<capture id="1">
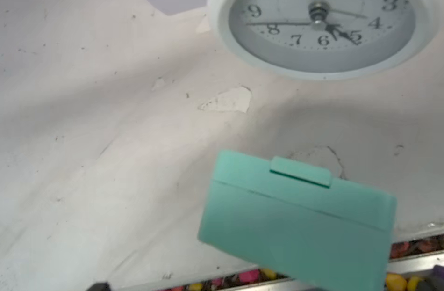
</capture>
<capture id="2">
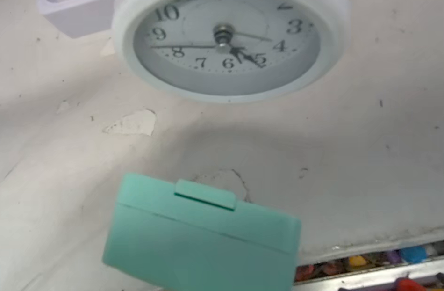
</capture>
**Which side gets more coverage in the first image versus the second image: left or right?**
left

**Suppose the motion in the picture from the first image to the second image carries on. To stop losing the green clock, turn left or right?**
left

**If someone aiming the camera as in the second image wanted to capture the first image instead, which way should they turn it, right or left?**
left

